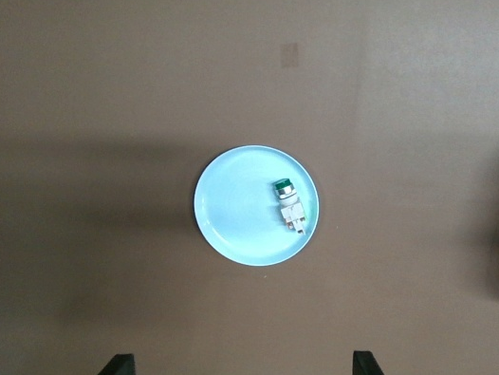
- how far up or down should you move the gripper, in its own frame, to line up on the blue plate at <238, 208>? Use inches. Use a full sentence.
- Viewed through the wrist-mounted camera, the blue plate at <238, 208> is displaced vertically from the gripper's boresight by 1.8 in up.
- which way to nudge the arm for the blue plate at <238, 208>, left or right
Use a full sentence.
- In the photo, the blue plate at <238, 208> is found to the left of the gripper.
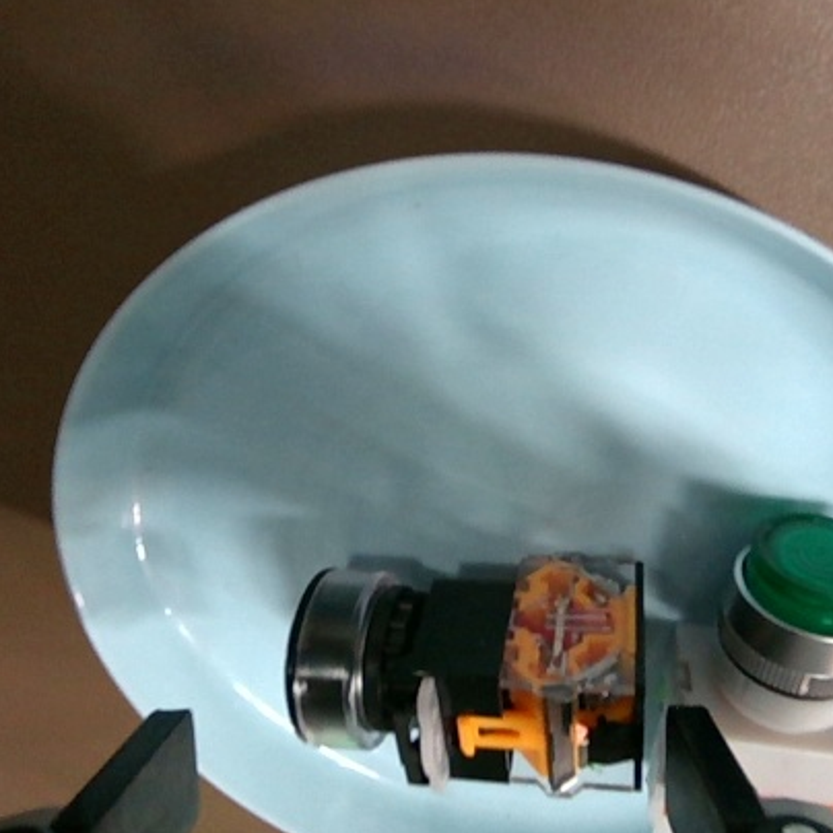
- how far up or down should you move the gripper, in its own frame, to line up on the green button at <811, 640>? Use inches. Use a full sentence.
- Viewed through the wrist-mounted camera, the green button at <811, 640> is displaced vertically from the gripper's boresight by 1.1 in up.
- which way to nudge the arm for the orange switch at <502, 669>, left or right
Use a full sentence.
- In the photo, the orange switch at <502, 669> is found to the right of the gripper.
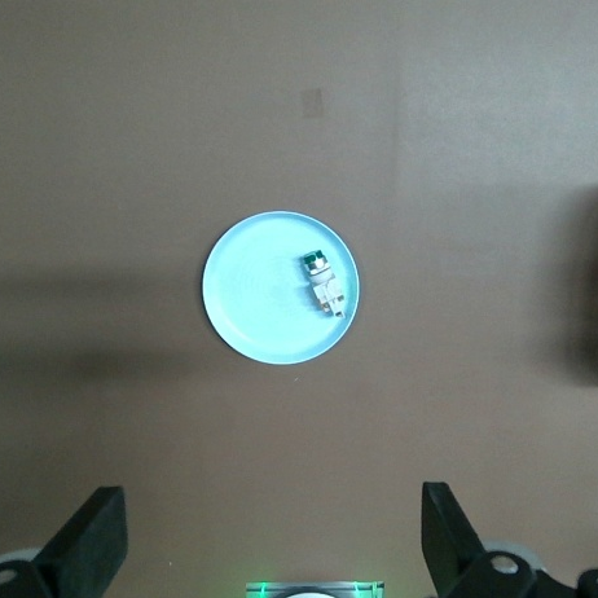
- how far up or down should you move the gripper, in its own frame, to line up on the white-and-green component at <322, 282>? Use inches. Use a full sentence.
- Viewed through the wrist-mounted camera, the white-and-green component at <322, 282> is displaced vertically from the gripper's boresight by 2.0 in up.
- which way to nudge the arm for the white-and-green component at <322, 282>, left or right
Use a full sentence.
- In the photo, the white-and-green component at <322, 282> is found to the right of the gripper.
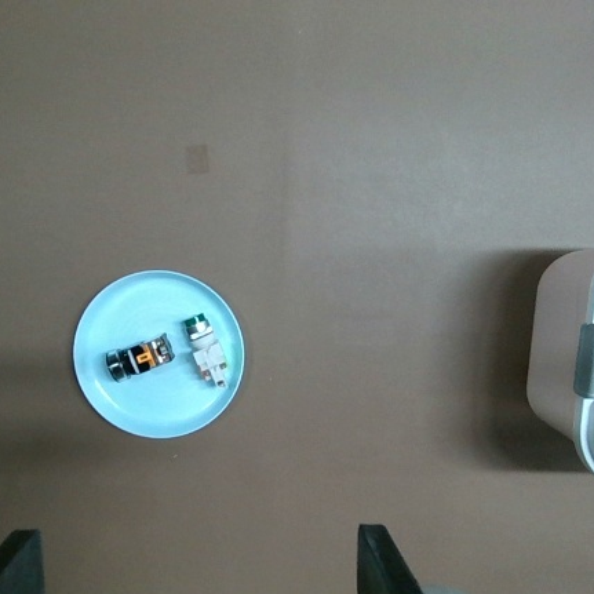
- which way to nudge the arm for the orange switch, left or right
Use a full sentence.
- In the photo, the orange switch is found to the left of the gripper.
